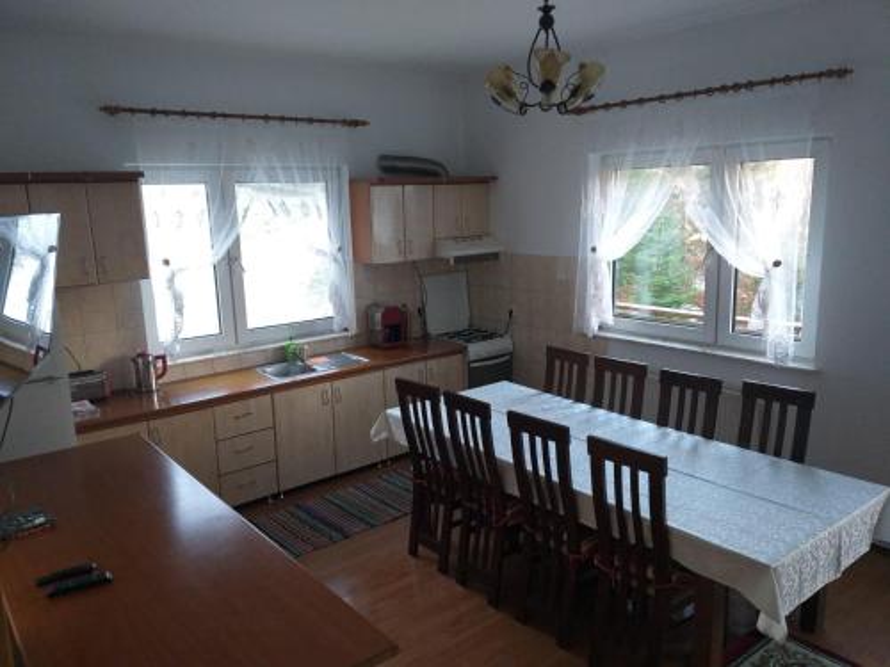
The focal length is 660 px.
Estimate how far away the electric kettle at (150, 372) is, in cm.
384.4
